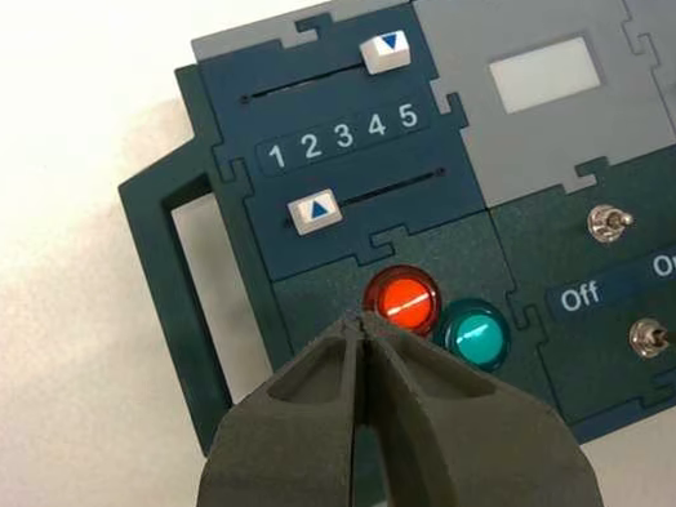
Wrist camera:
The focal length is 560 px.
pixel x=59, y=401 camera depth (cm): 29.6
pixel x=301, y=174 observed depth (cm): 23.4
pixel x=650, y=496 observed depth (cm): 33.4
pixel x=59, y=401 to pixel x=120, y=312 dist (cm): 5.6
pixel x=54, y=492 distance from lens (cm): 29.3
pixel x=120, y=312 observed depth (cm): 30.4
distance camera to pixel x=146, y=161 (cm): 31.1
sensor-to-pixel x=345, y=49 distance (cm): 24.0
